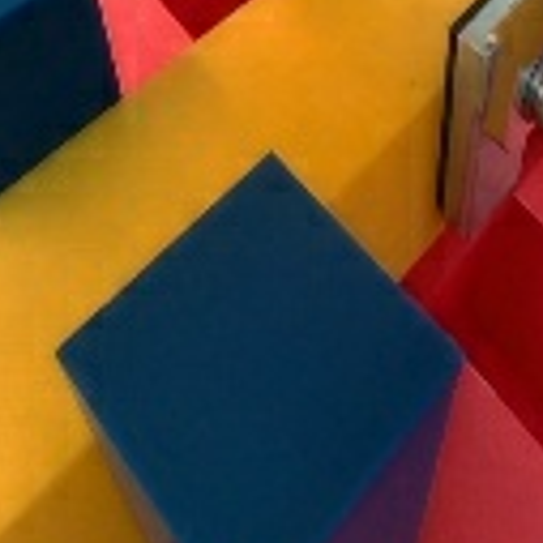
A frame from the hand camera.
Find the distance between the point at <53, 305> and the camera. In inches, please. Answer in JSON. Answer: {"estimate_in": 3.9}
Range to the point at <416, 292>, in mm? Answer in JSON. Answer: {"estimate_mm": 156}
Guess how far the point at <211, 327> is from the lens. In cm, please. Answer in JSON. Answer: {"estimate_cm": 7.2}
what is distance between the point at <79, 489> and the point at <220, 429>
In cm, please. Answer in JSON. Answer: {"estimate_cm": 3.3}
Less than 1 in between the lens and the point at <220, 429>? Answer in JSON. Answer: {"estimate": false}
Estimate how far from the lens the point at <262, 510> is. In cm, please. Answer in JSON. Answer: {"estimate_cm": 6.3}
